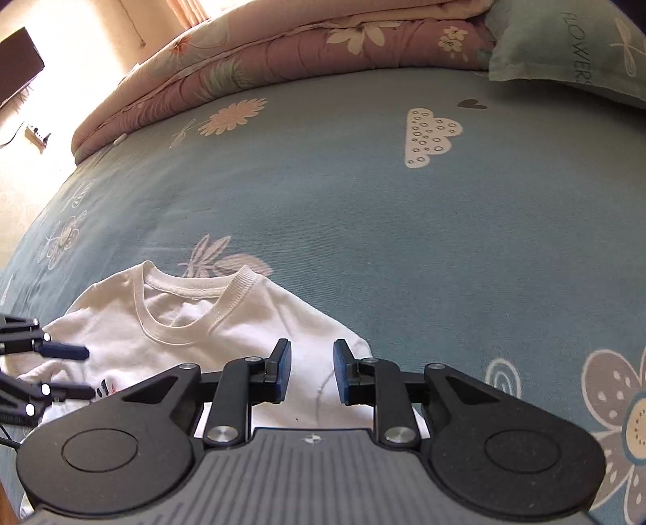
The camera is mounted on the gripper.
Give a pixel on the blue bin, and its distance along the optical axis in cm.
Not in this picture.
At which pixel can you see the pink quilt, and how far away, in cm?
(x=283, y=53), 51.0 cm
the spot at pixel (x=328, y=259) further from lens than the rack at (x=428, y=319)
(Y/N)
No rack in this image.
